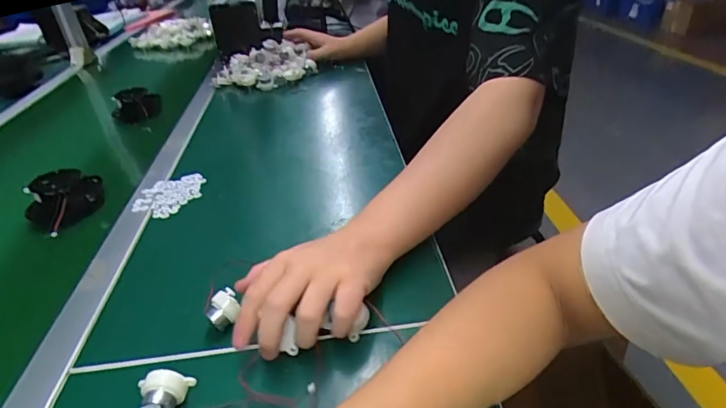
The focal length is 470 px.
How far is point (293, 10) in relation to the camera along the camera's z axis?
1217 mm

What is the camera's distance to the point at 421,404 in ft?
0.960

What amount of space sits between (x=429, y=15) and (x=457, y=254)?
54.1 cm

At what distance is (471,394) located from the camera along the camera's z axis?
315 millimetres

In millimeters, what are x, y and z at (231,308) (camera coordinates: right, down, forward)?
(-116, 92, 411)

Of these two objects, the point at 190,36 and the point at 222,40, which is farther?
the point at 190,36

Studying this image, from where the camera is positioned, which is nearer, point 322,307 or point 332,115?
point 322,307

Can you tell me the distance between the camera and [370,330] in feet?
1.349

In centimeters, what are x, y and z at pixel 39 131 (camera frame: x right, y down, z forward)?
(-90.4, -20.3, 130.6)

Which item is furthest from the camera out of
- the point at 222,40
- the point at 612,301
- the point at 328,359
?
the point at 222,40

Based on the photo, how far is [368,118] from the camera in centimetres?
79.6

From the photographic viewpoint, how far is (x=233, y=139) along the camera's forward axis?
2.834 feet

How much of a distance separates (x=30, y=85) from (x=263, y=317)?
1199 mm

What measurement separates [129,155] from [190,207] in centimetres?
104.1

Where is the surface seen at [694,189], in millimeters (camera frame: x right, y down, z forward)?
(192, -8, 271)

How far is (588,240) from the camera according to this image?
339 mm

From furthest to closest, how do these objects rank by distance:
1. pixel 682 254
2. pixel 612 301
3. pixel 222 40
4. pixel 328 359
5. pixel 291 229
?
pixel 222 40, pixel 291 229, pixel 328 359, pixel 612 301, pixel 682 254

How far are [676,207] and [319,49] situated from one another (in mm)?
843

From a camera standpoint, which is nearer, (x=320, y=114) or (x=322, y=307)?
(x=322, y=307)

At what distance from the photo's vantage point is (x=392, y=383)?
294mm

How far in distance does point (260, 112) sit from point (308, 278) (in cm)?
59.2

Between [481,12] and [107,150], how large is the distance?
1314 millimetres

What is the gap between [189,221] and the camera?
1.960ft
